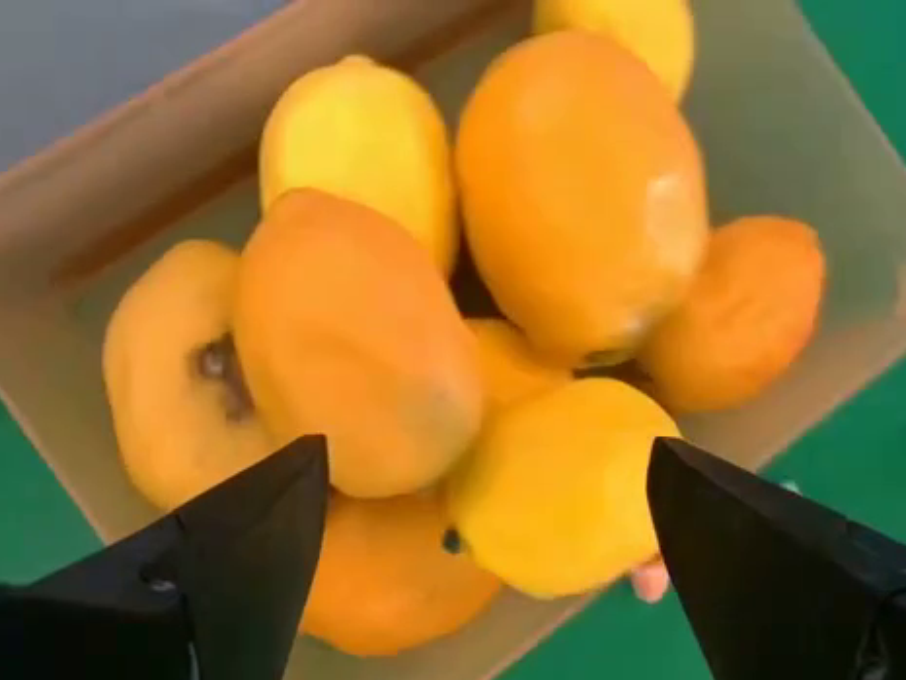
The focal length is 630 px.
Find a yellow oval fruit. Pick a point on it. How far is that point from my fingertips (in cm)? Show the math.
Where the fingertips would meet: at (493, 467), depth ≈ 11.0 cm
Yellow oval fruit: at (729, 340), depth ≈ 20.0 cm
Ahead = object depth − fingertip depth = 20.0 − 11.0 = 9.0 cm
Right of the fingertips ≈ 8.4 cm
Down from the fingertips ≈ -2.4 cm
Straight-line distance = √(ahead² + right² + down²) = √(9.0² + 8.4² + (-2.4)²) = 12.5 cm
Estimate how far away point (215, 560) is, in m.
0.063
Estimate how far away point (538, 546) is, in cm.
15.6
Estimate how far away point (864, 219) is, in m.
0.213
